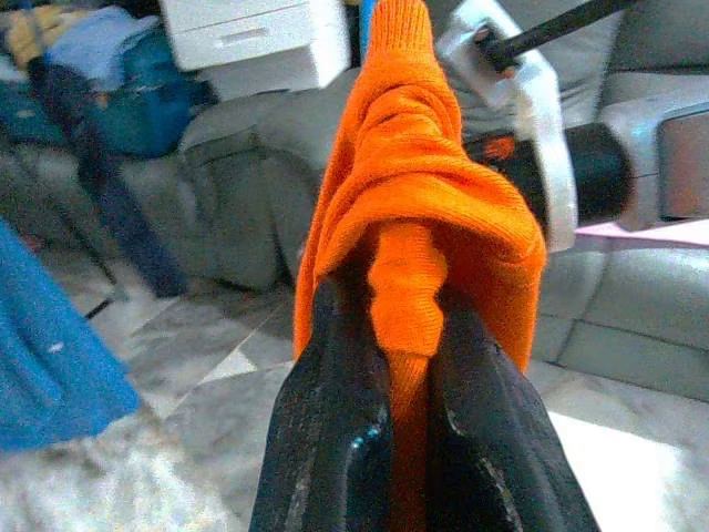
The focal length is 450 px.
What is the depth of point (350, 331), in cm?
6.7
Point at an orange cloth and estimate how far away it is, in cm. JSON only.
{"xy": [407, 205], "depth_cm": 6.9}
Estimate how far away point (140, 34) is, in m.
1.060
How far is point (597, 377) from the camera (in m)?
1.023
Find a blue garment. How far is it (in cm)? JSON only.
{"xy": [64, 388], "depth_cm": 71.8}
